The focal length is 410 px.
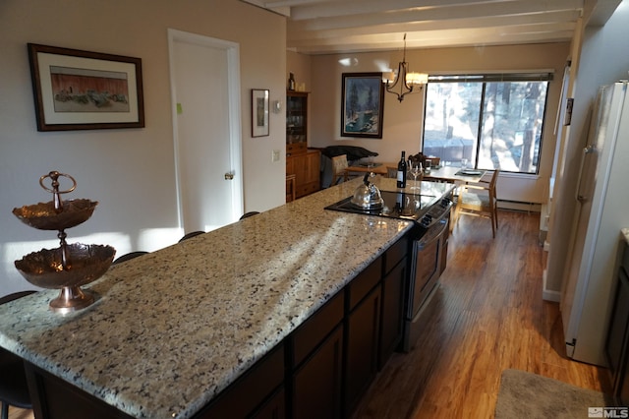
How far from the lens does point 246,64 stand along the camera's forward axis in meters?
4.10

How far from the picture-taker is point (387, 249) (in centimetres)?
224

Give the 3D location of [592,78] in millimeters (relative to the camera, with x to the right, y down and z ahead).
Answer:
(2015, -952, 3004)

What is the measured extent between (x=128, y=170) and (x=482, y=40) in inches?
206

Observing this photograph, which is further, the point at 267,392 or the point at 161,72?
the point at 161,72

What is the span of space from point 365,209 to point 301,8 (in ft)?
9.68

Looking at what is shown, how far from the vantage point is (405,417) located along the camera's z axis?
222 centimetres

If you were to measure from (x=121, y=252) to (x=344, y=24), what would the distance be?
11.7 ft

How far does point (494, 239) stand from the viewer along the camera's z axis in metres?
5.35

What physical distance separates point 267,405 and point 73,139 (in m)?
2.27

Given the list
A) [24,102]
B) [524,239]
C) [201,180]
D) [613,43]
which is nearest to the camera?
[24,102]

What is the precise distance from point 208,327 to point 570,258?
306cm

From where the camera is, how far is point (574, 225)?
126 inches

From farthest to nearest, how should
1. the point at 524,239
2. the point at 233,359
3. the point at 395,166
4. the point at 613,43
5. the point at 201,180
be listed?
the point at 395,166 > the point at 524,239 > the point at 201,180 > the point at 613,43 > the point at 233,359

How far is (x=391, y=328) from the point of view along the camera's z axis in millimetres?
2545

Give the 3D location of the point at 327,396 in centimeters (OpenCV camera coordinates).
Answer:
(6, 80, 176)

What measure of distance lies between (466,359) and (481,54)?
5.46 m

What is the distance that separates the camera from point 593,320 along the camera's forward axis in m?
2.63

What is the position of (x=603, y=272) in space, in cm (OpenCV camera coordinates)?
(178, 39, 254)

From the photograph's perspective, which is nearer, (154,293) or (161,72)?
(154,293)

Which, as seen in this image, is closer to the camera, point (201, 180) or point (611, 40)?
point (611, 40)

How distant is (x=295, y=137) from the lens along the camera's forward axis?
7.34 m

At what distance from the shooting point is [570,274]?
3.01m
